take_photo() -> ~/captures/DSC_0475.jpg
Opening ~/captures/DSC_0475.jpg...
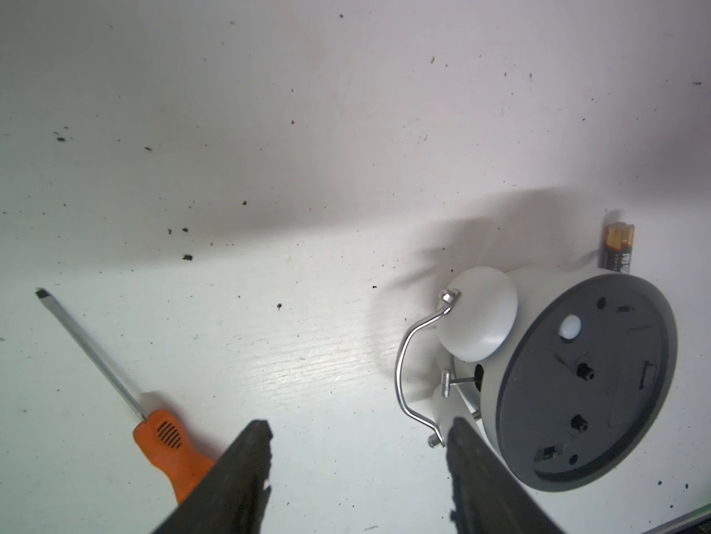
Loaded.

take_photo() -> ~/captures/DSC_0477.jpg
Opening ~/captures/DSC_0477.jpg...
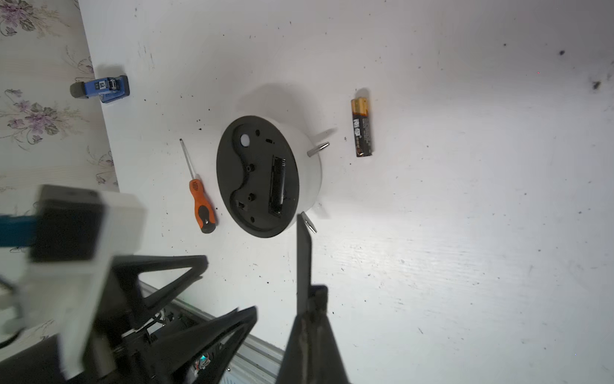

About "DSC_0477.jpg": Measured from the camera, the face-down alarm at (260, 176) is 23.9 cm away.
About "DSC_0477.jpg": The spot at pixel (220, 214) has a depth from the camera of 39.1 cm.
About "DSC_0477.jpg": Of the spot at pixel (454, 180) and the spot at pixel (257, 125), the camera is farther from the spot at pixel (257, 125).
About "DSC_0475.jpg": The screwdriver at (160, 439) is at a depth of 15.1 cm.
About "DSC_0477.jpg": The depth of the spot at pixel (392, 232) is 23.5 cm.
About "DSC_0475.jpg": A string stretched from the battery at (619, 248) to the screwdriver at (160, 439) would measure 29.1 cm.
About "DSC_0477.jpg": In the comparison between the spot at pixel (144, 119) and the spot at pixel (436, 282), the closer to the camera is the spot at pixel (436, 282).
